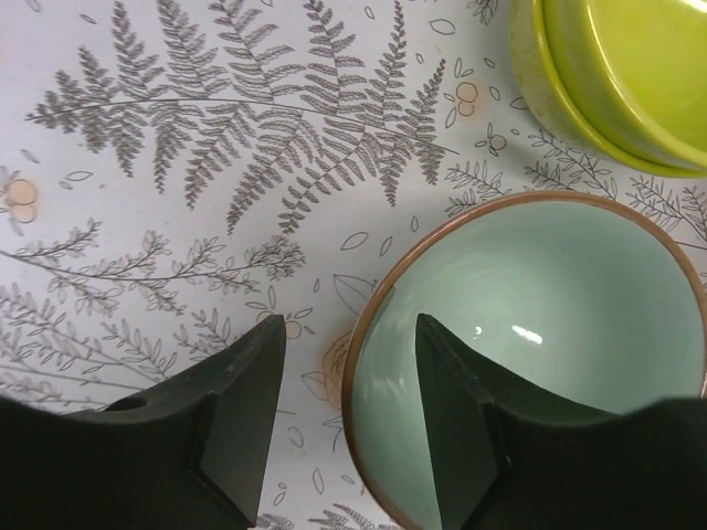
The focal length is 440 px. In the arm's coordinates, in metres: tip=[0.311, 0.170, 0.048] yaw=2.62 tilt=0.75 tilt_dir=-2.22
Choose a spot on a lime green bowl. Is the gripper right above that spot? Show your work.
Lime green bowl: pixel (548, 99)
Where the gripper would land: (349, 325)
Error right in the image ≈ 0.065 m
Error up in the image ≈ 0.074 m
Image right, in the arm's axes = (cos(yaw), sin(yaw)) = (cos(2.62), sin(2.62)) = (-0.867, 0.498)
Image up, in the arm's axes = (-sin(yaw), cos(yaw)) = (-0.498, -0.867)
Move = error right * image right + error up * image up = 0.065 * (-0.867, 0.498) + 0.074 * (-0.498, -0.867) = (-0.093, -0.032) m
New position = tip + move = (0.311, 0.170) + (-0.093, -0.032) = (0.218, 0.138) m
Length of the move = sqrt((-0.093)^2 + (-0.032)^2) = 0.098 m
Lined up (within 0.02 m)? 0.098 >= 0.02, so no
